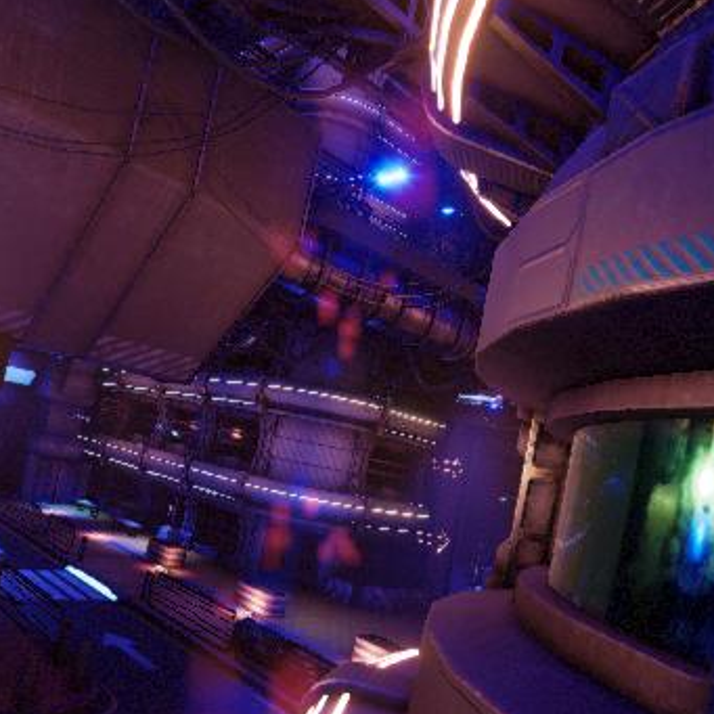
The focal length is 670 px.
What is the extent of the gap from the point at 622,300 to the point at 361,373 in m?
29.1

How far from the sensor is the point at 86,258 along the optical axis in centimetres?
1358

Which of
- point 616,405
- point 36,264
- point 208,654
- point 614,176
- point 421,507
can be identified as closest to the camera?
point 614,176

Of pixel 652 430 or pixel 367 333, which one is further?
pixel 367 333

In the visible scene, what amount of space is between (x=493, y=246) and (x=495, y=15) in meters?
30.4

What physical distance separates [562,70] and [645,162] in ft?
3.74

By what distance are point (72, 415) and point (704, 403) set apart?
42.9m

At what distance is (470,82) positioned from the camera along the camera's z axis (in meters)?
4.34

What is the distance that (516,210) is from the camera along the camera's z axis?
215 inches

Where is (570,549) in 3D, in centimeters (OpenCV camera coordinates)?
(124, 114, 391)

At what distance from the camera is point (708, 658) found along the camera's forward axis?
270 cm

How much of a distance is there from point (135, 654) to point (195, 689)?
2608 mm

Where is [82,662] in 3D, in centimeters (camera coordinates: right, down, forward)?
(-613, 683, 1401)

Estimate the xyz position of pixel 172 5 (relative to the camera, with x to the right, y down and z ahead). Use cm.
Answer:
(-273, -508, 1019)

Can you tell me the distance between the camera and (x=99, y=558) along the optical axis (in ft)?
90.6

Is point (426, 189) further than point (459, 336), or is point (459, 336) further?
point (426, 189)

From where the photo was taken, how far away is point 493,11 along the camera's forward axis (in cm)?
362

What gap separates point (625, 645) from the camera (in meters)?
2.83

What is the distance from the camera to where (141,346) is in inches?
622

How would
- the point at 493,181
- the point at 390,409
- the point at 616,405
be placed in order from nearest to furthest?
the point at 616,405
the point at 493,181
the point at 390,409

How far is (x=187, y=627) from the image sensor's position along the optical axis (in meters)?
20.2

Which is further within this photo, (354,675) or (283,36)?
(283,36)

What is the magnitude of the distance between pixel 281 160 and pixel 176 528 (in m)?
23.8
